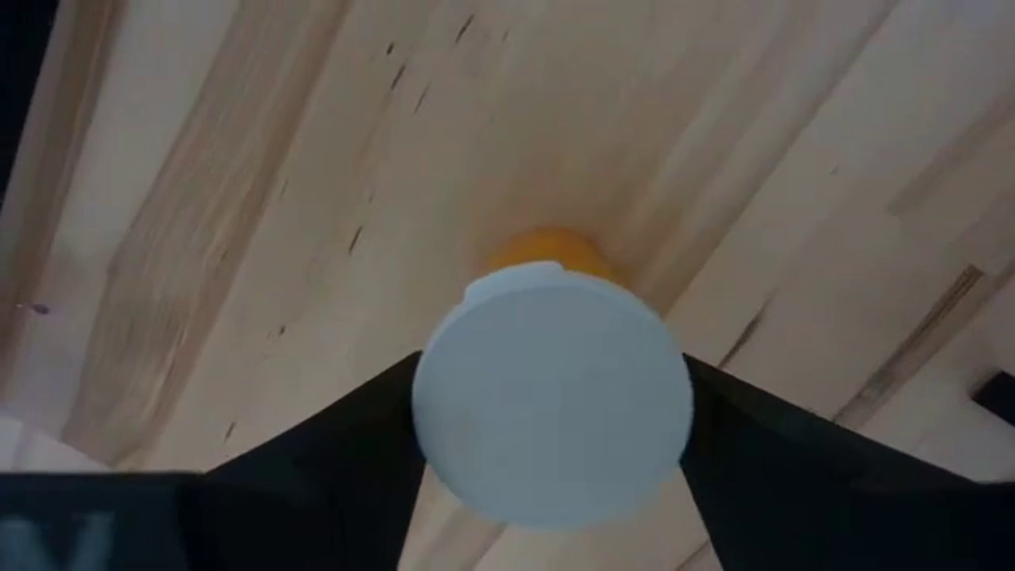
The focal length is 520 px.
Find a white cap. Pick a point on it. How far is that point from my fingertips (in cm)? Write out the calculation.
Where the fingertips would meet: at (558, 380), depth ≈ 11.0 cm
White cap: at (551, 389), depth ≈ 7.9 cm
Forward = object depth - fingertip depth = 7.9 - 11.0 = -3.1 cm
Right of the fingertips ≈ -0.4 cm
Down from the fingertips ≈ -0.4 cm
Distance = √(forward² + right² + down²) = √((-3.1)² + (-0.4)² + (-0.4)²) = 3.2 cm
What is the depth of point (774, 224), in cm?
13.5
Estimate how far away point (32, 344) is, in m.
0.16
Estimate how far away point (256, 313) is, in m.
0.15
